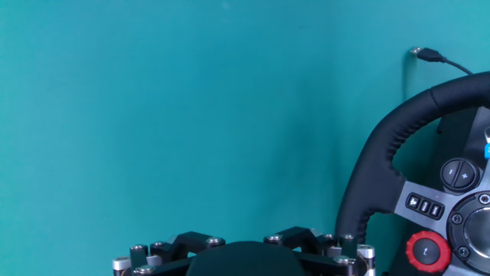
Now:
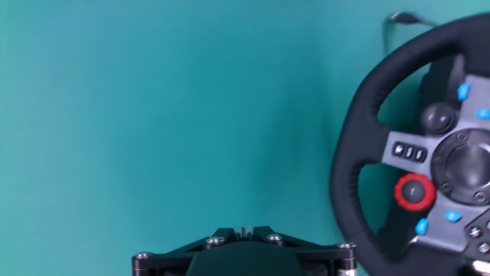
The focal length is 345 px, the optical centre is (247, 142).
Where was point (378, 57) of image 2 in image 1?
[396, 93]
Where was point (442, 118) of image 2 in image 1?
[464, 175]
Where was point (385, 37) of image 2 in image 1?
[404, 72]
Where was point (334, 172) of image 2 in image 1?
[341, 218]
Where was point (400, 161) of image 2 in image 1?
[413, 214]
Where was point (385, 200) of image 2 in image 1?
[391, 244]
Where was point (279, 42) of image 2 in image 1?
[292, 68]
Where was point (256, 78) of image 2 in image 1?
[265, 104]
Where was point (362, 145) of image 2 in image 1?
[374, 192]
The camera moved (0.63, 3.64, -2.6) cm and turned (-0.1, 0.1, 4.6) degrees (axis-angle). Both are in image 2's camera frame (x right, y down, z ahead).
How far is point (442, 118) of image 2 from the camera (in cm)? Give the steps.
Same point in image 1: (464, 175)
Lens distortion: small
Corrected for the turn = (464, 175) rotated by (0.1, -0.1, -4.6) degrees = (465, 157)
Parallax in y = 157 - 118 = 39 px
Pixels from centre = 157 - 142 = 15 px
Depth = (focal length * move down - pixels from centre * move ahead) / parallax = (345 * 3.64 - 15 * (-2.6)) / 39 = (1255.8 - (-39)) / 39 = 1294.8 / 39 = 33.2 cm
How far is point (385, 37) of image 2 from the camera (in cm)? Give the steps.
Same point in image 1: (404, 72)
Lens distortion: small
Corrected for the turn = (404, 72) rotated by (0.1, -0.1, -4.6) degrees = (397, 59)
Parallax in y = 59 - 37 = 22 px
Pixels from centre = 59 - 142 = -83 px
Depth = (focal length * move down - pixels from centre * move ahead) / parallax = (345 * 3.64 - (-83) * (-2.6)) / 22 = (1255.8 - 215.8) / 22 = 1040 / 22 = 47.3 cm
